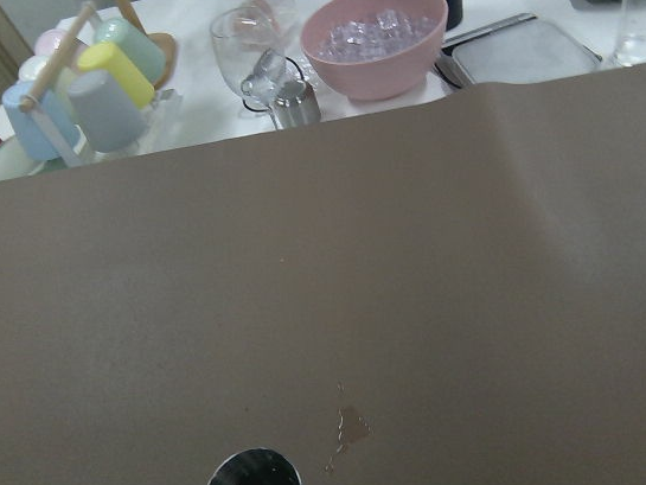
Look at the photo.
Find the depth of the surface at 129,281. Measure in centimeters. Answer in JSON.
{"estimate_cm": 51.5}

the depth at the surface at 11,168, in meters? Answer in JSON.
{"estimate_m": 0.812}

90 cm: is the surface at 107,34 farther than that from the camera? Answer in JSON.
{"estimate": false}

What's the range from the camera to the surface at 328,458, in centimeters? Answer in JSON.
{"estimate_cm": 36.5}

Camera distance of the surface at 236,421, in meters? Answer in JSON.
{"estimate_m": 0.399}

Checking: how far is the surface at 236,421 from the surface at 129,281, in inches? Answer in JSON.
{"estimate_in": 7.4}

